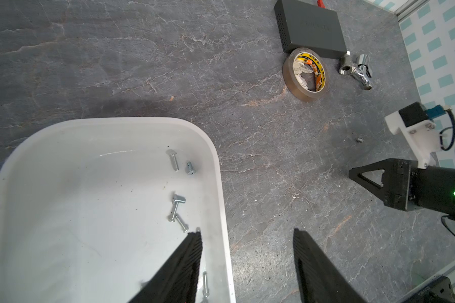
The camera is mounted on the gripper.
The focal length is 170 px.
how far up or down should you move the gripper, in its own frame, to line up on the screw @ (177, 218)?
80 mm down
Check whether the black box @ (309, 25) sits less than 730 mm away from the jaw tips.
yes
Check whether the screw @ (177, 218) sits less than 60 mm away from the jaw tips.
no
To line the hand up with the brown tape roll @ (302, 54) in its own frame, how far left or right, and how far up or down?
113 mm to the right and 91 mm up
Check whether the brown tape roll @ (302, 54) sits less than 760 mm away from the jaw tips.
yes
